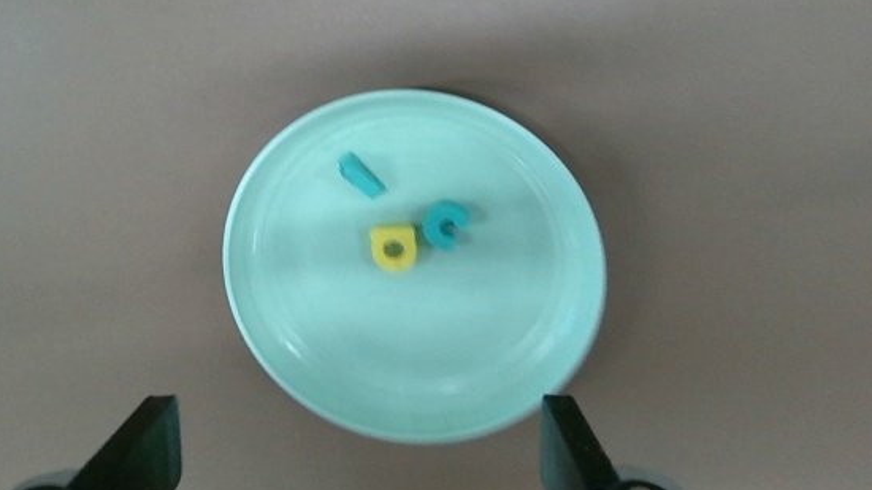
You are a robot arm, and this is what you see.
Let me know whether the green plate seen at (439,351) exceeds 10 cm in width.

yes

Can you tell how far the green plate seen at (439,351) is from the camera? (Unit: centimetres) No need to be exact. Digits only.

34

